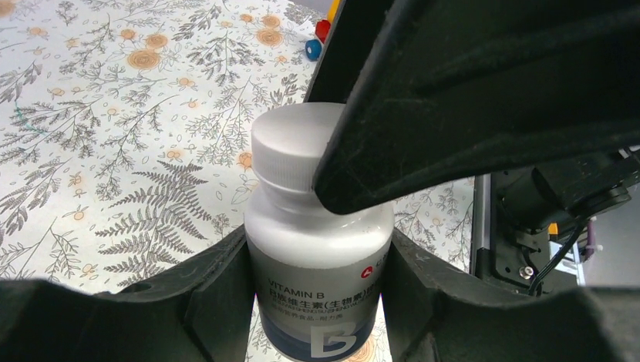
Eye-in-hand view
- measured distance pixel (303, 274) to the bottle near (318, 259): 0.7 cm.
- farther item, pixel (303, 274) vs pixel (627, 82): Pixel (303, 274).
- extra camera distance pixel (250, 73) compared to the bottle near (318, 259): 37.4 cm.
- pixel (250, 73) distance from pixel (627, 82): 45.3 cm.
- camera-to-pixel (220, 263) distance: 9.4 cm.
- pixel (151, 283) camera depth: 7.7 cm.
